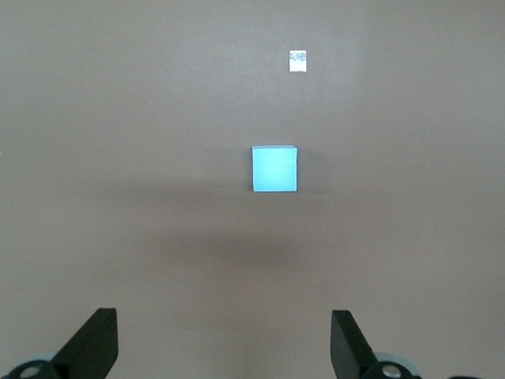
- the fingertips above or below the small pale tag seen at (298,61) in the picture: Below.
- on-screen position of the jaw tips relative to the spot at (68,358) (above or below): Above.
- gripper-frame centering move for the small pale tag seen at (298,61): 8 cm to the right and 20 cm up.
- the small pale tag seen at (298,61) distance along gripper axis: 39 cm.
